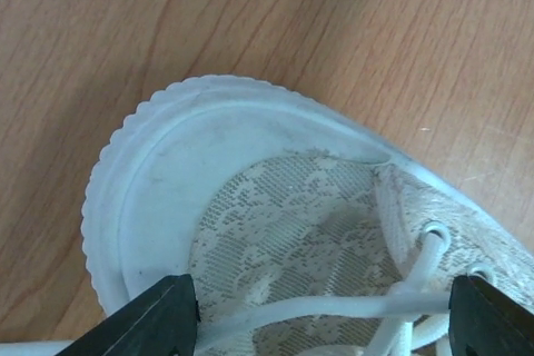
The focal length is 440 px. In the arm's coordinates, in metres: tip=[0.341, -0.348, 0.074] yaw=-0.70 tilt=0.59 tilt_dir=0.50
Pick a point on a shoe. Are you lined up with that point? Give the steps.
Shoe: pixel (318, 241)
Spot straight below the gripper: (311, 290)
Offset right in the image: about 0.004 m
Offset up in the image: about 0.011 m
Image right, in the arm's axes = (cos(yaw), sin(yaw)) = (cos(-0.70), sin(-0.70)) = (0.765, -0.644)
Image up, in the arm's axes = (-sin(yaw), cos(yaw)) = (0.644, 0.765)
Move = offset right * image right + offset up * image up = 0.004 * (0.765, -0.644) + 0.011 * (0.644, 0.765) = (0.010, 0.006) m
New position = tip + move = (0.341, -0.348) + (0.010, 0.006) = (0.351, -0.342) m
Distance to move = sqrt(0.010^2 + 0.006^2) = 0.012 m
Lined up (within 0.02 m)? 0.012 < 0.02, so yes
